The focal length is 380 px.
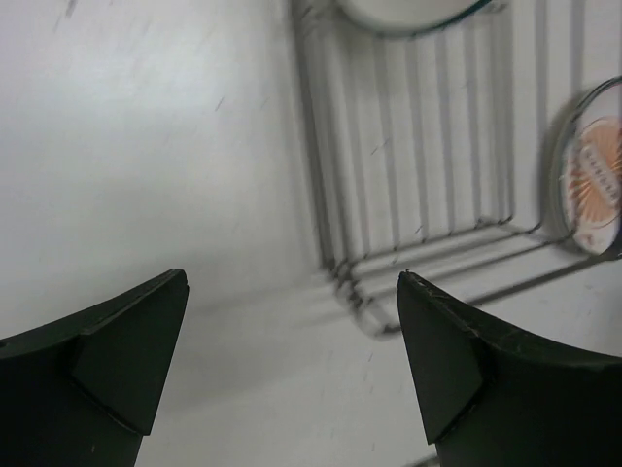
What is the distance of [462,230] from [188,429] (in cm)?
31.3

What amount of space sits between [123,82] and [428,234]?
0.286 metres

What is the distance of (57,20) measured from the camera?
237 mm

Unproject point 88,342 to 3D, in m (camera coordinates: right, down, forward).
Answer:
(-0.048, 0.023, 0.084)

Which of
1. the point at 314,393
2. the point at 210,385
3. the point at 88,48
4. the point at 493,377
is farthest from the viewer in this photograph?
the point at 314,393

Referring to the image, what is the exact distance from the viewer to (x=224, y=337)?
0.311m

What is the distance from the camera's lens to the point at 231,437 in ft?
1.080

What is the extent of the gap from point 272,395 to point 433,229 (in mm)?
216

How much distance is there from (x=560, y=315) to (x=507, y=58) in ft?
1.012

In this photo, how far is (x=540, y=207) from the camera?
1.379 ft

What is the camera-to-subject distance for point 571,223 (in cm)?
41.9

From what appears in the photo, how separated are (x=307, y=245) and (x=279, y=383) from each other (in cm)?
12.6

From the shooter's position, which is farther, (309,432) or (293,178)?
(309,432)

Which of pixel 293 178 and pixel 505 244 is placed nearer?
pixel 293 178

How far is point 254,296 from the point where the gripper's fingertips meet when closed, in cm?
17.2

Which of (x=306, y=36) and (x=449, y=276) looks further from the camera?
(x=449, y=276)

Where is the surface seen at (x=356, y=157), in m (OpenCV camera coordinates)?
(0.045, -0.069, 0.327)

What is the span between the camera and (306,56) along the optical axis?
297 millimetres

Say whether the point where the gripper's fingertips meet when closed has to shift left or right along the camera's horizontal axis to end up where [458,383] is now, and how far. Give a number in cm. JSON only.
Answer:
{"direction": "right", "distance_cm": 4.2}

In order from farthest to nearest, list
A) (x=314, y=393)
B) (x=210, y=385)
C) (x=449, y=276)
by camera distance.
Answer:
(x=449, y=276) → (x=314, y=393) → (x=210, y=385)

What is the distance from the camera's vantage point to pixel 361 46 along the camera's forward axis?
1.024ft

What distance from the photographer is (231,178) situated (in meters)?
0.292

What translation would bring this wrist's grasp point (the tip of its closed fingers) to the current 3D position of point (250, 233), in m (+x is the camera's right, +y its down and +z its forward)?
(-0.037, -0.020, 0.155)

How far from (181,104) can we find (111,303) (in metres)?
0.202

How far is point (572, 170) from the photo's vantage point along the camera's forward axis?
410 millimetres

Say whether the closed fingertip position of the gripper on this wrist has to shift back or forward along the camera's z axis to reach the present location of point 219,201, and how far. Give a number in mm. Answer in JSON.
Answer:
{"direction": "forward", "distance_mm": 142}

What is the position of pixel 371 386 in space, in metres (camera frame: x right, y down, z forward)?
(0.067, 0.147, 0.375)
